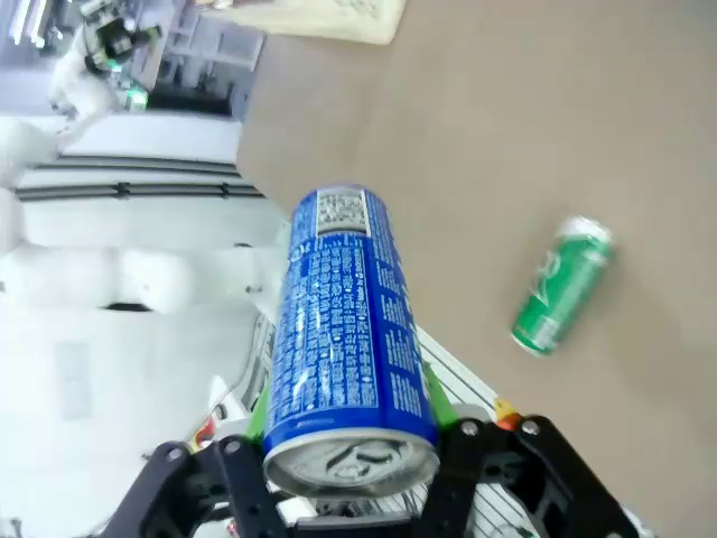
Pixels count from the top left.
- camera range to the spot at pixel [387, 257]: 0.19m
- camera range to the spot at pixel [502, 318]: 0.45m
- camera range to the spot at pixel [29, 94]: 2.50m
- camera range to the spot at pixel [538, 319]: 0.37m
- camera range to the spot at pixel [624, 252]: 0.34m
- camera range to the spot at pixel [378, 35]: 0.52m
